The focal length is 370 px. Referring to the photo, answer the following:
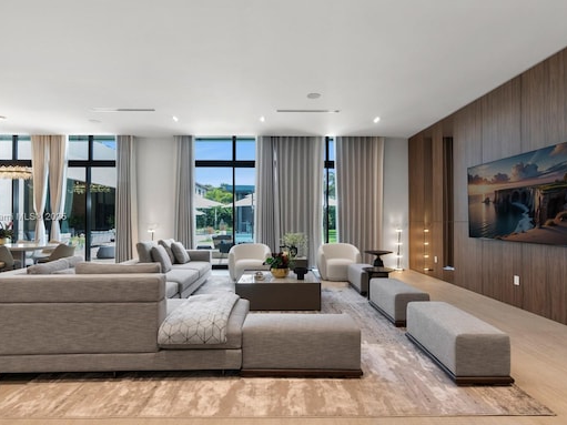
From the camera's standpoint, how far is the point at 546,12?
11.7 ft

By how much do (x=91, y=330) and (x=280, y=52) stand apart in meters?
3.45

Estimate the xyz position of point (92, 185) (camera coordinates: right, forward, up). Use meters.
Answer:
(-4.62, 9.02, 0.64)

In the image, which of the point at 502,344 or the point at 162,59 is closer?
the point at 502,344

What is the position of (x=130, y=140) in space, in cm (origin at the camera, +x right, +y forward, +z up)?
(-355, 867, 167)

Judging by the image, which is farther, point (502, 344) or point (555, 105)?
point (555, 105)

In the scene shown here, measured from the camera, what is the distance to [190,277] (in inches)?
213

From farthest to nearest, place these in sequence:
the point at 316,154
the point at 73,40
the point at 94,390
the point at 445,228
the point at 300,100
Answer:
the point at 316,154 > the point at 445,228 > the point at 300,100 > the point at 73,40 > the point at 94,390

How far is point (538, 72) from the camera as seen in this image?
15.4ft

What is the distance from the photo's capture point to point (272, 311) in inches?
192

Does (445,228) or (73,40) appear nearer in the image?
(73,40)

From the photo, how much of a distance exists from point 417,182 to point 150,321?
23.3ft

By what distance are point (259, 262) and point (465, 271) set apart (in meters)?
3.59

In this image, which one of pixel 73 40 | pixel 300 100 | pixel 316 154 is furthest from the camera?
pixel 316 154

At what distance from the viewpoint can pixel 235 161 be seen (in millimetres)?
9076

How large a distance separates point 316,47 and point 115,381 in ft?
12.5

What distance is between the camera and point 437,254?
7.55 metres

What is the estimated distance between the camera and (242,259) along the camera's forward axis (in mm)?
7448

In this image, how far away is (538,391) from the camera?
2.62 meters

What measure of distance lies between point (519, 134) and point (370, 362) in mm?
3838

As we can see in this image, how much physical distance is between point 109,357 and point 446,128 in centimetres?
677

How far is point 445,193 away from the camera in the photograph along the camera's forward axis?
24.0 ft

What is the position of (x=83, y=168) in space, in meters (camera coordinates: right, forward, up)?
(-4.82, 9.00, 1.07)
